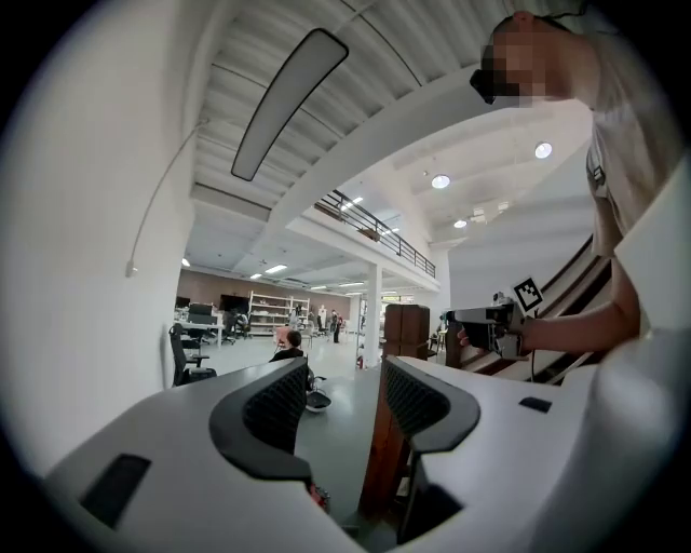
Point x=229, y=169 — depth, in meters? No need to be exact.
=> 1.37 m
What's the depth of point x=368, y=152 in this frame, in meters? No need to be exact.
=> 1.04 m
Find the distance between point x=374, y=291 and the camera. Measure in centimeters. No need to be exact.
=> 368 cm
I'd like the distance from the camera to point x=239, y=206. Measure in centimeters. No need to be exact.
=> 188 cm
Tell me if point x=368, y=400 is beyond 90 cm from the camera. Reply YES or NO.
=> YES
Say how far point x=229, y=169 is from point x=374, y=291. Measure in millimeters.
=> 3361 mm
